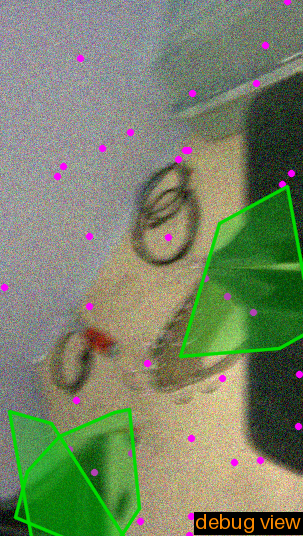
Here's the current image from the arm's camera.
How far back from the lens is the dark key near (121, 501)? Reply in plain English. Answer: Roughly 48.1 cm from the viewpoint.
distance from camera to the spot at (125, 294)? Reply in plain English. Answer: About 63.0 cm from the camera.
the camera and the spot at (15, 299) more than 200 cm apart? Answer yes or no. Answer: No.
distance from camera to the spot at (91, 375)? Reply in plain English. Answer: Approximately 63.2 cm.
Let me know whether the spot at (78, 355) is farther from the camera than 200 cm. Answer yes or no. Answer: No.
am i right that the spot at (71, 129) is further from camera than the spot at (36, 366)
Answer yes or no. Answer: No.
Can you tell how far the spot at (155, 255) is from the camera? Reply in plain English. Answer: Around 59.8 cm.
